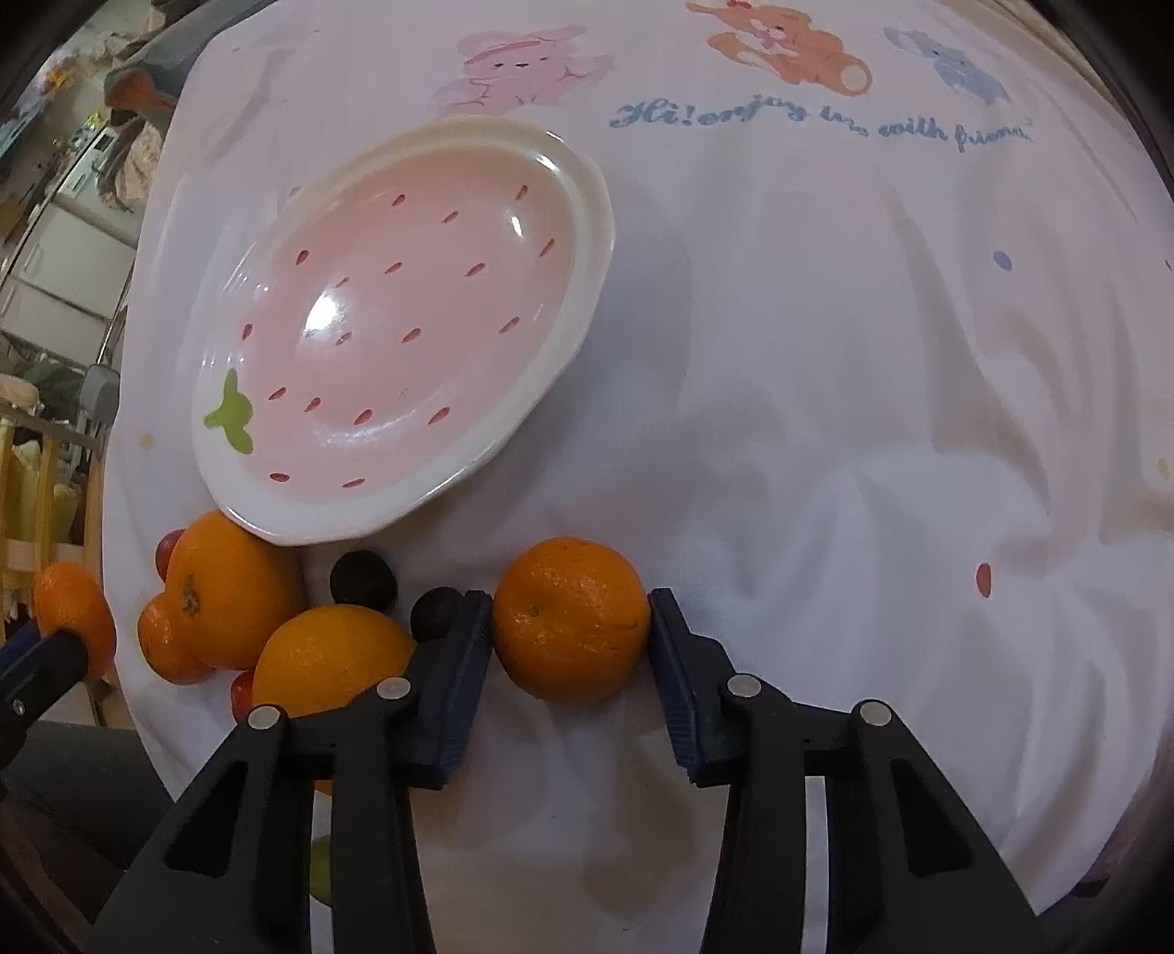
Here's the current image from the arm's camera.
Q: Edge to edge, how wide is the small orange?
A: 3.9 centimeters
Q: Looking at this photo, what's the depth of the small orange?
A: 10.1 centimeters
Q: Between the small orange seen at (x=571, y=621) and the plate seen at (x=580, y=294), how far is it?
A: 9.3 centimeters
